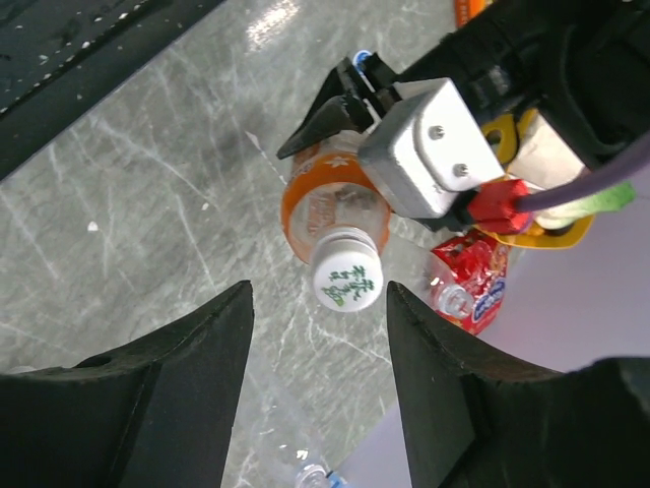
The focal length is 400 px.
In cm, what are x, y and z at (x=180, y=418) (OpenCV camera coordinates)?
(-3.1, 3.6, 8.1)

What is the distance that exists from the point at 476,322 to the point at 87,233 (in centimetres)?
62.6

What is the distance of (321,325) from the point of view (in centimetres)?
58.8

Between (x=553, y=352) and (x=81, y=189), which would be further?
(x=553, y=352)

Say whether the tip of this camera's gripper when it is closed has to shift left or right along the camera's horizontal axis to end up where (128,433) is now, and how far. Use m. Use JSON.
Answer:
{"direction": "left", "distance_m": 0.027}

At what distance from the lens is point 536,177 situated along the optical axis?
0.519 m

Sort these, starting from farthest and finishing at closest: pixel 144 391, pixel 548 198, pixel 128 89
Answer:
pixel 128 89, pixel 548 198, pixel 144 391

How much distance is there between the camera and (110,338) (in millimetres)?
418

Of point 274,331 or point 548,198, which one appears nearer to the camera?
point 548,198

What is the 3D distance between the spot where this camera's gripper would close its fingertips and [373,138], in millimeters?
69

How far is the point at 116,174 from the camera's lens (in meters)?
0.365

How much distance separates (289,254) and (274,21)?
10.30 inches

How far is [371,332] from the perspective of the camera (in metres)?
0.661

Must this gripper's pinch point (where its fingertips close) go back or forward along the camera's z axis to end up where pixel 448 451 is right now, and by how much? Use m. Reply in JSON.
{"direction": "back", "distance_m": 0.080}

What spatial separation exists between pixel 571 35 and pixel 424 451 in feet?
0.648

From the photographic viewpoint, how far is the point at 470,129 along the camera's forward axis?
0.166 meters

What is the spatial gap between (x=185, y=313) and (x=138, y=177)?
0.165 metres

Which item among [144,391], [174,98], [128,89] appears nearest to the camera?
[144,391]

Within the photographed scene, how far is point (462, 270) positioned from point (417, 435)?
610mm

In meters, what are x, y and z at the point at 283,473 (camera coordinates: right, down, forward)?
(-0.082, 0.391, 0.670)

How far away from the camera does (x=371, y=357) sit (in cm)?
68.7

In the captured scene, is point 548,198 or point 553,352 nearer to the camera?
point 548,198

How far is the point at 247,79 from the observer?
40.0 centimetres

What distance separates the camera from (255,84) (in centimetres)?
40.7

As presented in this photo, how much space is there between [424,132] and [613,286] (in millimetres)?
769

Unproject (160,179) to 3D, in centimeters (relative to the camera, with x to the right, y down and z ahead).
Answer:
(-16.8, -6.1, 38.9)

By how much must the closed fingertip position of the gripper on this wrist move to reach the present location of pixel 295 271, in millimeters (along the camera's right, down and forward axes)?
(-44, 21, 375)
